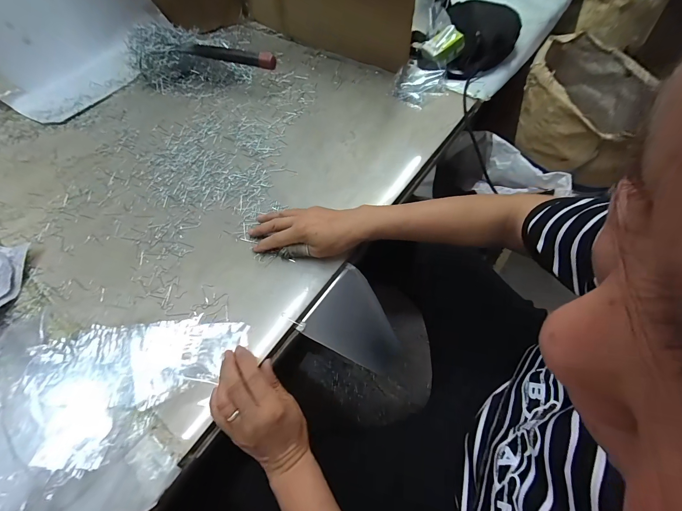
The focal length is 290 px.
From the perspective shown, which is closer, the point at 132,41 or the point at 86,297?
the point at 86,297

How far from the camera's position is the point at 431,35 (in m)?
0.69

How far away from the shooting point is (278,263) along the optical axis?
1.342 feet

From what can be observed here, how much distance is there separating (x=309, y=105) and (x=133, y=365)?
54.5 cm

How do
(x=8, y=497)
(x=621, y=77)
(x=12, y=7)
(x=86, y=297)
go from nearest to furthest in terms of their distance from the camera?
(x=8, y=497) → (x=86, y=297) → (x=12, y=7) → (x=621, y=77)

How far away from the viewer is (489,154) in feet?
2.38

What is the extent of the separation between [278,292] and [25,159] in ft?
1.95

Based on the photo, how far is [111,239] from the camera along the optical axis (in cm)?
44.7

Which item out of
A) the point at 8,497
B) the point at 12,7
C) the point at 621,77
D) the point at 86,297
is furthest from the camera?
the point at 621,77

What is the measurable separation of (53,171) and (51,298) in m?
0.28

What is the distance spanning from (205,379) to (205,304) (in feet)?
0.32

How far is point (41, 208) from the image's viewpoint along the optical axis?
488mm

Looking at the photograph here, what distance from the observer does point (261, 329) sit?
36.0 cm

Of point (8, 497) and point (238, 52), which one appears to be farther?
point (238, 52)

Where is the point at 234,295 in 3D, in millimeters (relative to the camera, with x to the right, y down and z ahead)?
(-144, 54, 390)

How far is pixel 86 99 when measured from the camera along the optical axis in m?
0.64

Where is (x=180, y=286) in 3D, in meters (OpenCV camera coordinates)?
(-0.221, 0.042, 0.400)

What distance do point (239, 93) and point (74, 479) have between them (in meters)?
0.68

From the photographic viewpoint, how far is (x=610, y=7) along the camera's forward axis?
1104 millimetres

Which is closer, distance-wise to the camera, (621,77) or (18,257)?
(18,257)

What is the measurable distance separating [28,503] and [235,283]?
278 mm

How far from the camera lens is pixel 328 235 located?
0.38 meters

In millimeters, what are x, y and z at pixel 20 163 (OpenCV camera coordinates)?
(-606, -174, 550)
